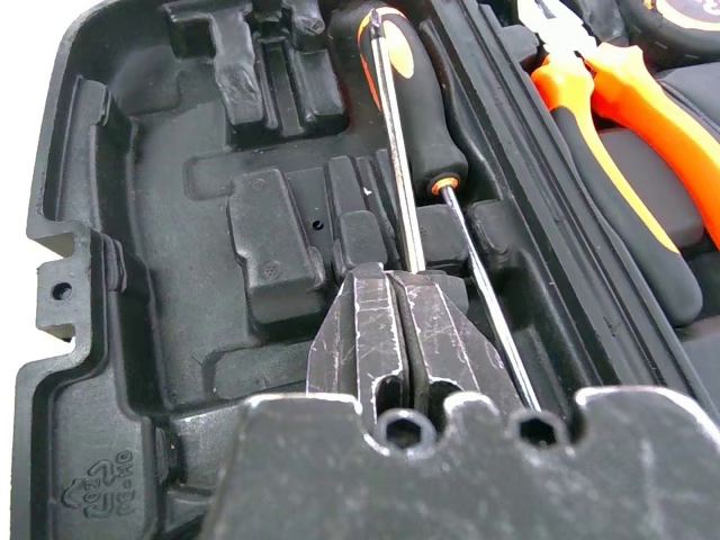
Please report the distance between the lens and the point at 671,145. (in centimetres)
Approx. 14.9cm
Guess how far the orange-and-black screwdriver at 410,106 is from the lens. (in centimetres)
Approx. 15.1cm
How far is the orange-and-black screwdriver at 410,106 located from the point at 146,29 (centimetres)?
Approx. 10.9cm
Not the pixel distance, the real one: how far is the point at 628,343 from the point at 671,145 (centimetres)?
Approx. 7.8cm
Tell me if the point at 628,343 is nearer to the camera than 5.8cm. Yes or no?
No
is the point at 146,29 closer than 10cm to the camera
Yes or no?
No
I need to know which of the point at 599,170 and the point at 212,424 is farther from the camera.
The point at 599,170
